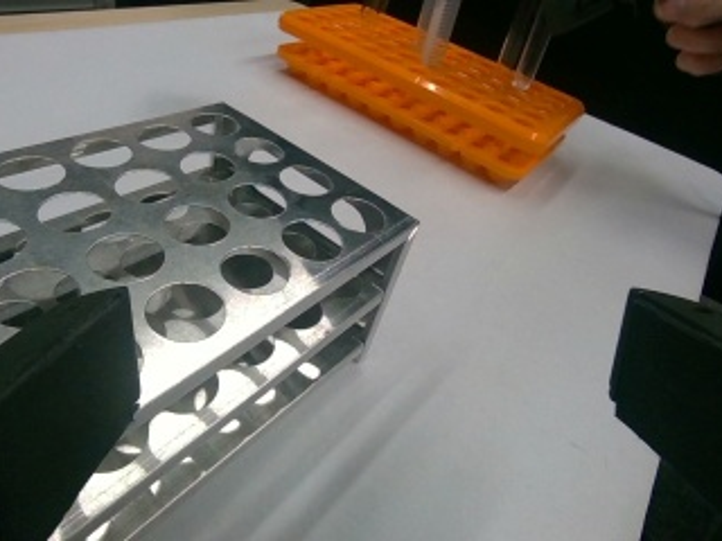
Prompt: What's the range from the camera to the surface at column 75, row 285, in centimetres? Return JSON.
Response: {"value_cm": 11.2}

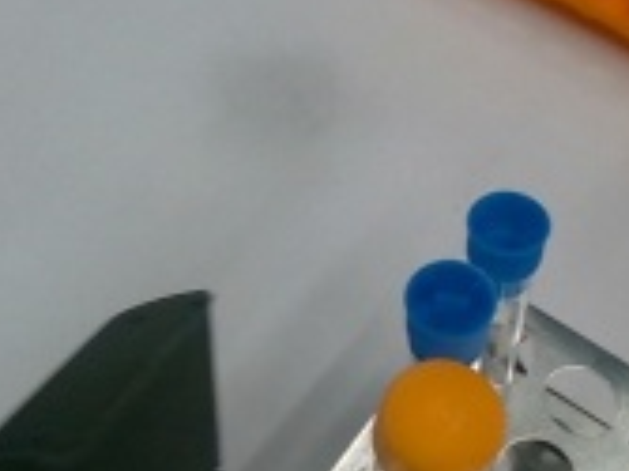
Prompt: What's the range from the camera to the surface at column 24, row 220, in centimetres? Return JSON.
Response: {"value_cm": 29.9}

